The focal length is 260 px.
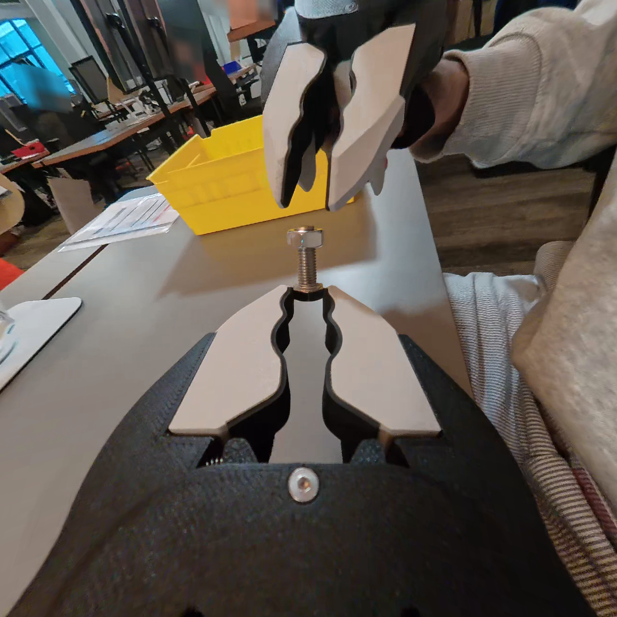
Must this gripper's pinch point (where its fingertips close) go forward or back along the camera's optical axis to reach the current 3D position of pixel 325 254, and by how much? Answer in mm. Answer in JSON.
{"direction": "forward", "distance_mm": 173}

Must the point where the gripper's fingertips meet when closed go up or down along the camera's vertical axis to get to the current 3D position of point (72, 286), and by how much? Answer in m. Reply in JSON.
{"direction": "up", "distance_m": 0.027}

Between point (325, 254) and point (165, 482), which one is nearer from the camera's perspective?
point (165, 482)

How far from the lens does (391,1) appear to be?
0.12 metres

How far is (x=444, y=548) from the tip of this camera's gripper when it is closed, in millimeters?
115

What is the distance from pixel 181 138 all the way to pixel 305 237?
1.21 meters

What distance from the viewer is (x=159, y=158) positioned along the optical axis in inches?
175.64

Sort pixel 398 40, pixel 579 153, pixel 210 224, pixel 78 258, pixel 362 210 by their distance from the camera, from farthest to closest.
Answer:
pixel 78 258 → pixel 210 224 → pixel 362 210 → pixel 579 153 → pixel 398 40

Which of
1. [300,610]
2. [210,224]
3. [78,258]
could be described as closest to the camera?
[300,610]

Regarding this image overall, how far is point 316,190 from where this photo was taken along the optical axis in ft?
1.20

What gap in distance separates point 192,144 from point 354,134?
1.579 feet

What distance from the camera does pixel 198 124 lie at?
276.0 centimetres

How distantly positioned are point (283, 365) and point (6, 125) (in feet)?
17.87

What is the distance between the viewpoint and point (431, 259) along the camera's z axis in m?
0.27

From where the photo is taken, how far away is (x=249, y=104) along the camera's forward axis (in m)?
3.22

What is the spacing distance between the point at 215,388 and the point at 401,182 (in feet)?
1.36

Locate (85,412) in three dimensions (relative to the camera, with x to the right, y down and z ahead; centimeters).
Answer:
(-21.1, 9.8, 24.5)

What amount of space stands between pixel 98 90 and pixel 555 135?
3937mm

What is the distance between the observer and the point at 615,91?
0.20 meters

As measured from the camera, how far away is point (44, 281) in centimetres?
47.2

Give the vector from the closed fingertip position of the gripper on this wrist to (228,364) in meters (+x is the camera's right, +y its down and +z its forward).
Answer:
(-0.024, 0.027, -0.062)

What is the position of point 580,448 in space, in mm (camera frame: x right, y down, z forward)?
(171, 88, 163)

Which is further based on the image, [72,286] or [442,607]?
[72,286]

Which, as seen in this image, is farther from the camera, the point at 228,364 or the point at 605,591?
the point at 605,591

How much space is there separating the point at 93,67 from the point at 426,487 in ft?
13.24

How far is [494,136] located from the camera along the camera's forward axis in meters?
0.21

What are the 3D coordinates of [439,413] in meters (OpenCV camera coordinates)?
(0.034, 0.027, 0.067)
